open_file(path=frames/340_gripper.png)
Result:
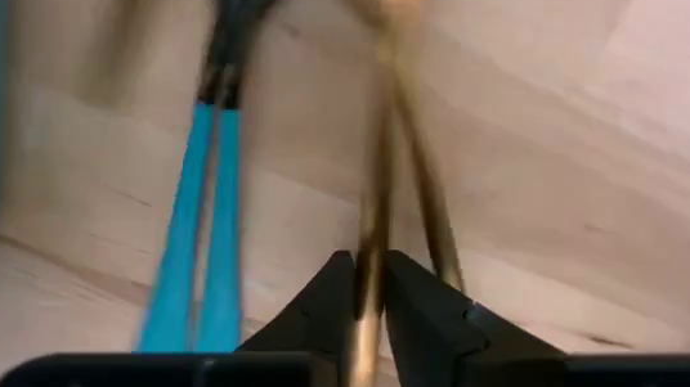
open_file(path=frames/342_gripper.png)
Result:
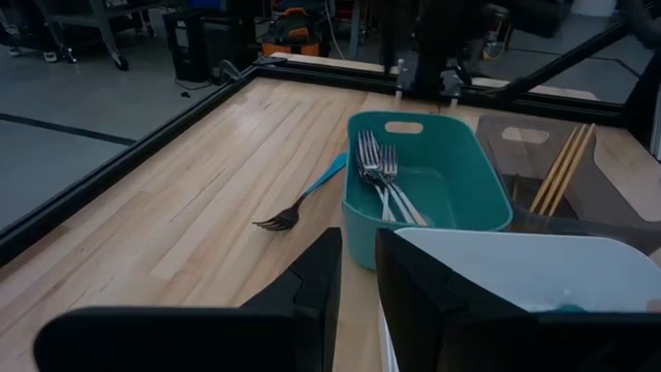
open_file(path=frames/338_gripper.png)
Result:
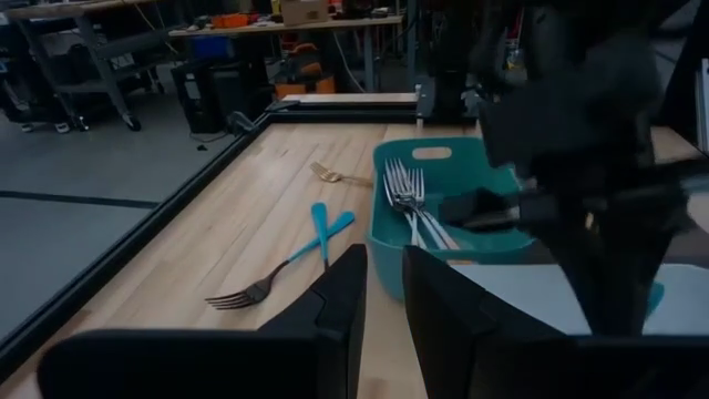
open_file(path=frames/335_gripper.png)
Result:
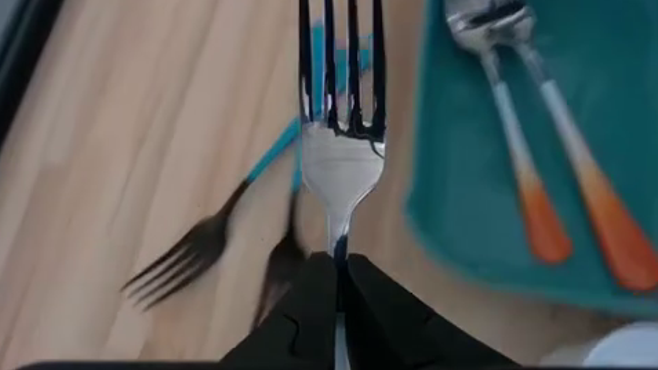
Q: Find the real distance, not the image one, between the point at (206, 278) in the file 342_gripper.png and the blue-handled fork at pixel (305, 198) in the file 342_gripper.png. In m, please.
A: 0.148 meters
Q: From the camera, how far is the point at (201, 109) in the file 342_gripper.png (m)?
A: 0.575 meters
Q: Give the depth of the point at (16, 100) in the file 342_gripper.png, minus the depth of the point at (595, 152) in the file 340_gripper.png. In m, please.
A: 2.410 meters
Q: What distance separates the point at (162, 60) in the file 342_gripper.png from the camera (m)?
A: 3.403 meters
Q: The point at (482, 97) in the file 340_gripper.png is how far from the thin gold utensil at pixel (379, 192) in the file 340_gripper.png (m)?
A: 0.034 meters
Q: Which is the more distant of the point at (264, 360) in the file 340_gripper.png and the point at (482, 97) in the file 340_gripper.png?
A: the point at (482, 97) in the file 340_gripper.png
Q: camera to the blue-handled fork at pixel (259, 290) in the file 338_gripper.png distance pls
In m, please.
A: 0.363 meters
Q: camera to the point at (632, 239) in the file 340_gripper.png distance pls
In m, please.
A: 0.109 meters
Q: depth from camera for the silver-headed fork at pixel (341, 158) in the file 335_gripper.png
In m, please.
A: 0.111 meters
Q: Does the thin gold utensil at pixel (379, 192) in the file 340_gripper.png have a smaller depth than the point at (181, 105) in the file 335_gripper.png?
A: yes
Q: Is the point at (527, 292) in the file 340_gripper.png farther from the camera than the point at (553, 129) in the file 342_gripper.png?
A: no
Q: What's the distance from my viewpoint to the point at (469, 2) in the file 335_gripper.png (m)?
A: 0.253 meters
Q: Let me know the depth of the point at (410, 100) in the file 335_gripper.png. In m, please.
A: 0.273 meters
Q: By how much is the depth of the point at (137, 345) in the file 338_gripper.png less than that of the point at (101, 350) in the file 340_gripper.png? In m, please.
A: 0.092 meters
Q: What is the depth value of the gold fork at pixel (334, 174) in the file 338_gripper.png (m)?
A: 0.550 meters
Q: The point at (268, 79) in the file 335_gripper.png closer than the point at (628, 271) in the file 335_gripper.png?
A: no
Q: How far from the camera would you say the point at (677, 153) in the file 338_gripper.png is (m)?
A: 0.529 meters
